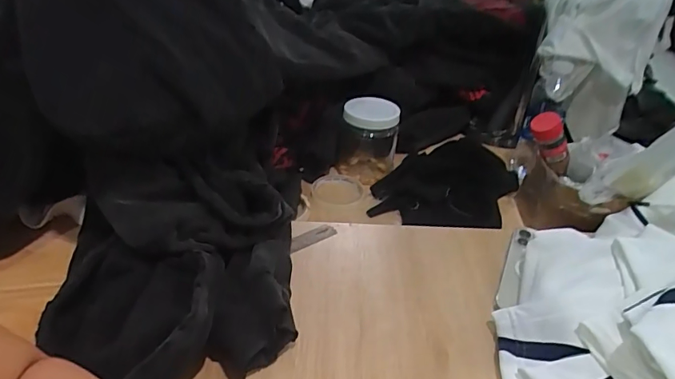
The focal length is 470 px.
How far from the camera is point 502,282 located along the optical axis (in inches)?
21.84

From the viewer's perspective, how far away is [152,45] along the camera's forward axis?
498mm

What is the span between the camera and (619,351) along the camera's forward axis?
42.7 cm

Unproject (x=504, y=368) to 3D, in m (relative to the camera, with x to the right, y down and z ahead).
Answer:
(0.160, 0.172, 0.452)

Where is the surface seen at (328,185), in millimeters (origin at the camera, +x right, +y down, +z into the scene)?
(-15, -7, 790)

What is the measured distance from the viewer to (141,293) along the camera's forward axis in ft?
1.54

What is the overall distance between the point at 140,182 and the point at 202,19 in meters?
0.20

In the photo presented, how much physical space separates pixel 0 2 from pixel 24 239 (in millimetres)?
314

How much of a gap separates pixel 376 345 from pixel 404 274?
0.11 m

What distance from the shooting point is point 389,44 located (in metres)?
0.88

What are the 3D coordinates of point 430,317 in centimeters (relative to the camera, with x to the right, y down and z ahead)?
(10.3, 14.1, 52.2)

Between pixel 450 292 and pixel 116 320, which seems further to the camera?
pixel 450 292

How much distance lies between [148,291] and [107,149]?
0.555 feet

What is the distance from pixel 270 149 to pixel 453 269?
0.30 metres

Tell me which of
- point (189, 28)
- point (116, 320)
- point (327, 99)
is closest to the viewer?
point (116, 320)

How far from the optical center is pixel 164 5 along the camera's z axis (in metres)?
0.51

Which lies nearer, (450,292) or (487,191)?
(450,292)

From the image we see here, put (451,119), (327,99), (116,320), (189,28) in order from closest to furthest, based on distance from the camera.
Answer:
(116,320), (189,28), (327,99), (451,119)

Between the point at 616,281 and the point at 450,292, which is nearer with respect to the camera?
the point at 616,281

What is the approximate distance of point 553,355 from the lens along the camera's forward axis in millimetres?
449

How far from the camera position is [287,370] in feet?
1.49

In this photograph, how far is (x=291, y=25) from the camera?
0.79m

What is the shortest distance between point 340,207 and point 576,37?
45.6cm
